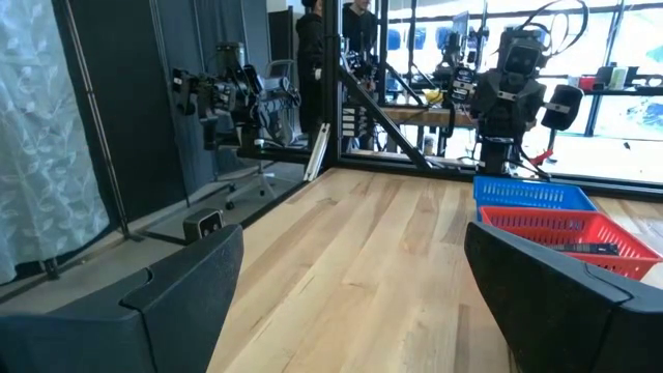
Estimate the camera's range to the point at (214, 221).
Approximately 451 millimeters.
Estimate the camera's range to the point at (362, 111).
Approximately 826 millimeters.
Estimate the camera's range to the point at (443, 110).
Approximately 1727 millimeters.
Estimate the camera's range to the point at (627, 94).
Approximately 3363 millimeters.
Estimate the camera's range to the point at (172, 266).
Approximately 75 millimeters.
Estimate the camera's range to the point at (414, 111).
Approximately 1767 millimeters.
